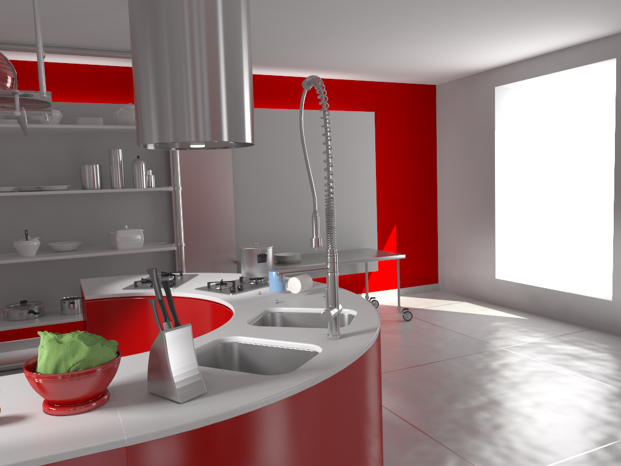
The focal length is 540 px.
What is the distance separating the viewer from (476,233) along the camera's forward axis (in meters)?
6.26

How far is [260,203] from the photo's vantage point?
5.51 m

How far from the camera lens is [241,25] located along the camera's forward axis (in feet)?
9.23

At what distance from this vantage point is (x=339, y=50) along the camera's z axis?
4818mm

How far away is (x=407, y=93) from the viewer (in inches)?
258

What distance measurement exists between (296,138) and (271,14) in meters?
1.98

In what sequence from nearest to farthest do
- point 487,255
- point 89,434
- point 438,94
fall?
point 89,434 < point 487,255 < point 438,94

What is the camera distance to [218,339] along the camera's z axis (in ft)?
6.30

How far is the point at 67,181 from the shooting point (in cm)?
473

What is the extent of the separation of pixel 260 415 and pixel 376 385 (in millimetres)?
673

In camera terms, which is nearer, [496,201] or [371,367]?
[371,367]

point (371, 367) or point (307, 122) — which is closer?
point (371, 367)

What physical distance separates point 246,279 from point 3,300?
2742 mm

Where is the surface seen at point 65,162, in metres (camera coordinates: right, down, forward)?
(-2.15, -0.61, 4.72)

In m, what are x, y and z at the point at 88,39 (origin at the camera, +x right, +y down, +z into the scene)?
(-1.74, -1.51, 4.20)

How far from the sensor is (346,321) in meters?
2.31

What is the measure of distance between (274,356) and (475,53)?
13.9 feet

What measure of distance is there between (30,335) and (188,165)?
2.13m

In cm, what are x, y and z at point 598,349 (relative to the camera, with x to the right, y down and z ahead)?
(235, 95, 439)

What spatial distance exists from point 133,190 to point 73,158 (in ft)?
2.55

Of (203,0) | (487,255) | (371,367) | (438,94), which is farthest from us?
(438,94)

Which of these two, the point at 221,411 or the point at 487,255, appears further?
the point at 487,255

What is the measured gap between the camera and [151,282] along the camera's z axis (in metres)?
2.97
